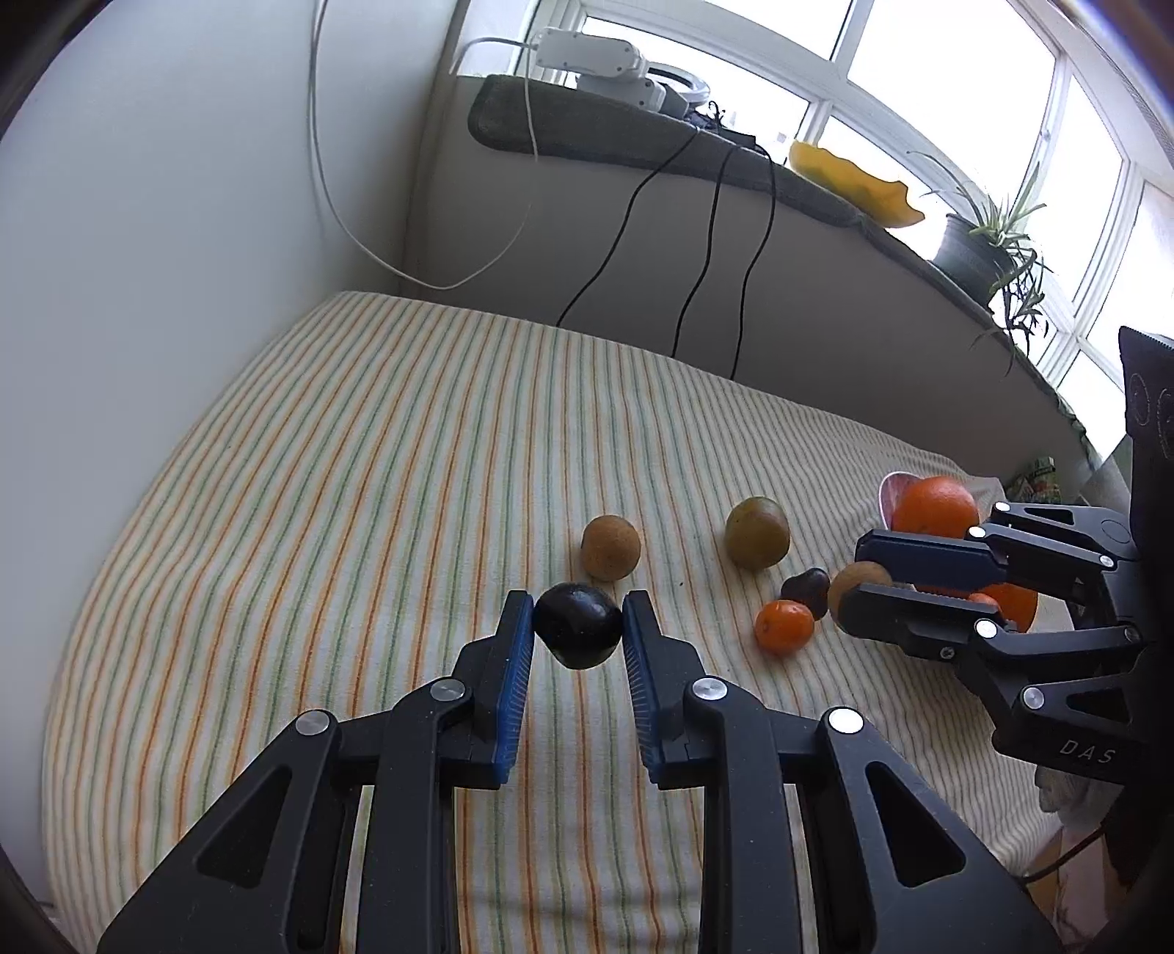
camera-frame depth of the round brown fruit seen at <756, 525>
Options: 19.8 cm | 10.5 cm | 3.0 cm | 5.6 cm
19.8 cm
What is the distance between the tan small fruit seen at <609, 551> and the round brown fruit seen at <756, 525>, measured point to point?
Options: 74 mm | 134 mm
74 mm
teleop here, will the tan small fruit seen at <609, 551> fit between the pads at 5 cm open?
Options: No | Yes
Yes
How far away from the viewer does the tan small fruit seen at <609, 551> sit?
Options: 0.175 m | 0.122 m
0.175 m
